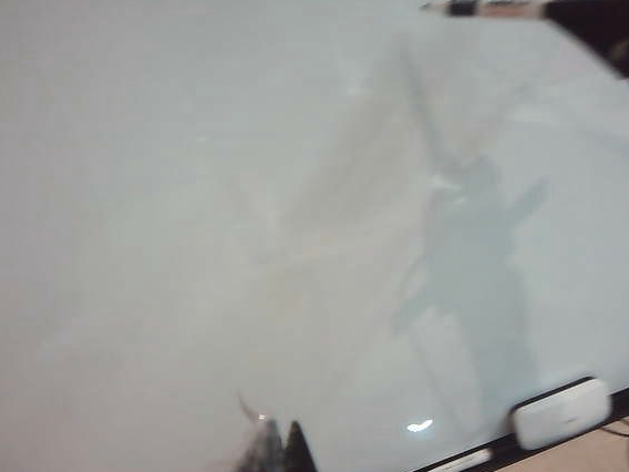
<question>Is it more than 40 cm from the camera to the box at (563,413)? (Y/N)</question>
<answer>Y</answer>
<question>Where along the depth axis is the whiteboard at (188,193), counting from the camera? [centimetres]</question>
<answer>Somewhere near 51.0 cm.</answer>
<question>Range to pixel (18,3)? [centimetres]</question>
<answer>The depth is 44.0 cm.</answer>
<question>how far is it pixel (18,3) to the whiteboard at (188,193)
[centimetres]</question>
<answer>It comes to 21.3 cm.</answer>
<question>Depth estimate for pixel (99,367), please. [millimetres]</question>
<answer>Depth: 550 mm.</answer>
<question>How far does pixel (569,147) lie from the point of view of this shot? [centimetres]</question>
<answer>Pixel (569,147) sits about 56.0 cm away.</answer>
